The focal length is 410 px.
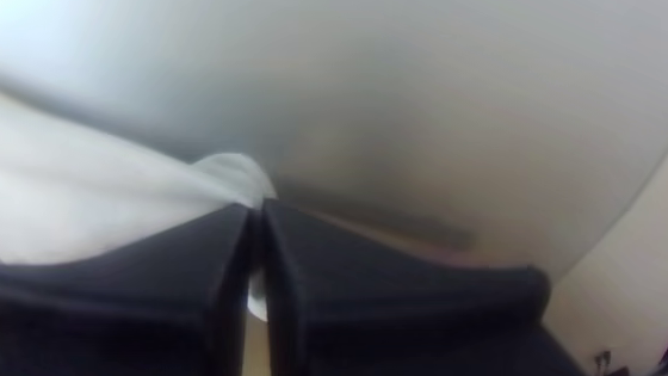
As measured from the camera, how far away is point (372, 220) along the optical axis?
74.8cm

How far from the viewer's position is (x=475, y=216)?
711mm

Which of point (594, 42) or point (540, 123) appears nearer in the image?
point (594, 42)

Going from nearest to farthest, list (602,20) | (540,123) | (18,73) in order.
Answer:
(602,20), (540,123), (18,73)

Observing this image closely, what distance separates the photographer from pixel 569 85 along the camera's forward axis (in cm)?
50.6

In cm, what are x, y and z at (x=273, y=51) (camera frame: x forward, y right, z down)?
(53.3, -8.0, -18.5)

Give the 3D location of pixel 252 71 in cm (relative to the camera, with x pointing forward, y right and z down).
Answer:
(56.0, -11.6, -16.6)

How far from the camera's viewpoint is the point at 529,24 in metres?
0.455

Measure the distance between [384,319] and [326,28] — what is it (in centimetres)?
50.7

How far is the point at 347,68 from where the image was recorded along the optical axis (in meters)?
0.538

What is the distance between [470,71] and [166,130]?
508mm

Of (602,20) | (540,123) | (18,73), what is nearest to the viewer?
(602,20)

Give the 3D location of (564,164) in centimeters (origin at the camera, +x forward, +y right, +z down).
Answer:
(60.4, 38.5, -1.9)

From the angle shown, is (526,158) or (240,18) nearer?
(240,18)

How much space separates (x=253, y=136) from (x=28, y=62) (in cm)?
49.0

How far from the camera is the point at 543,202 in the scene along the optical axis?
66.8 centimetres

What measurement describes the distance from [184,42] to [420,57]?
337mm

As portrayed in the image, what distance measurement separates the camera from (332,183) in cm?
69.7

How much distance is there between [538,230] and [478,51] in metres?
0.403

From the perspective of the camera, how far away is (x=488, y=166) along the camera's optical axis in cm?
62.7

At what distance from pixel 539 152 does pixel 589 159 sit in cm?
10.3

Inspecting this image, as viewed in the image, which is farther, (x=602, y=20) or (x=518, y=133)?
(x=518, y=133)

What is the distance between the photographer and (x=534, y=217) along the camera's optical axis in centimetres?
69.7
